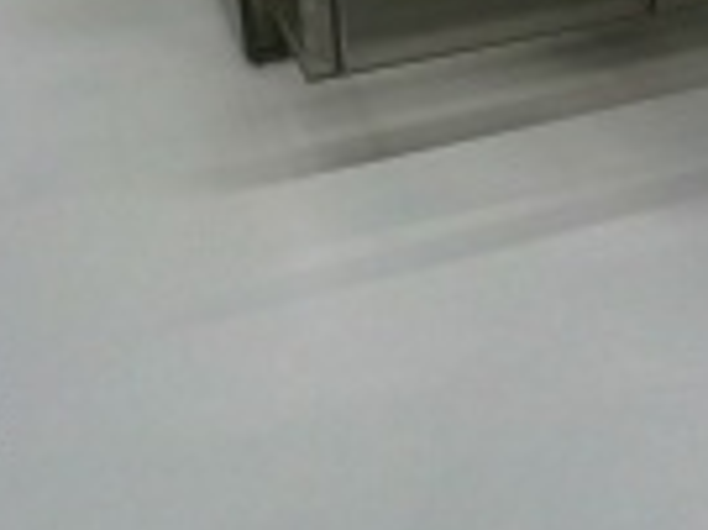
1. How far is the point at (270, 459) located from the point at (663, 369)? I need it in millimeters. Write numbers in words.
seventy-four millimetres
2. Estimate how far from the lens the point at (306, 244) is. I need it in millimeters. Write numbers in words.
two hundred fifty millimetres
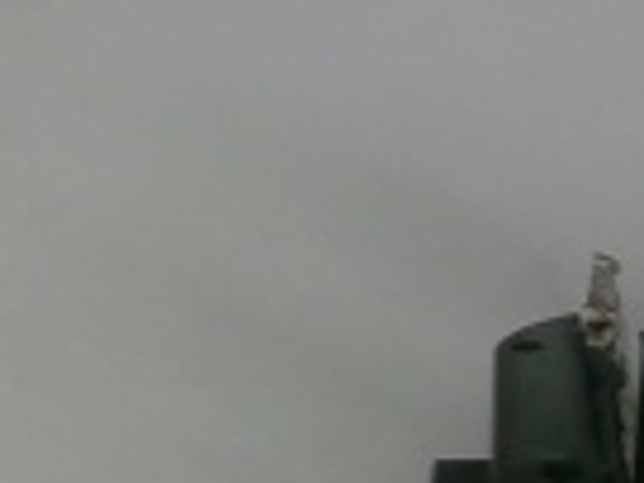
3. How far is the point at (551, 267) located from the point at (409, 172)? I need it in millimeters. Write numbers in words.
twenty-nine millimetres
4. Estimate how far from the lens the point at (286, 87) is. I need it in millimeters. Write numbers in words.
one hundred eighty millimetres
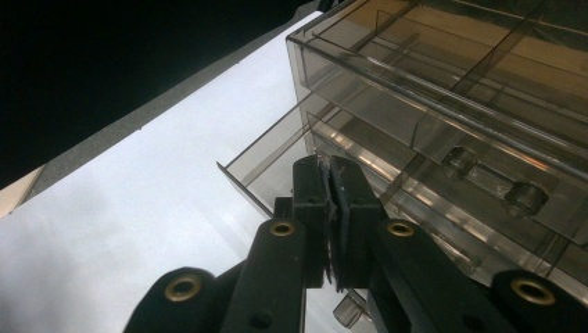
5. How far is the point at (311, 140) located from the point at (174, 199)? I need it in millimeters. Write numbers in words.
one hundred twenty millimetres
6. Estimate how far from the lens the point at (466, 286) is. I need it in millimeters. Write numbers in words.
fifty-four millimetres
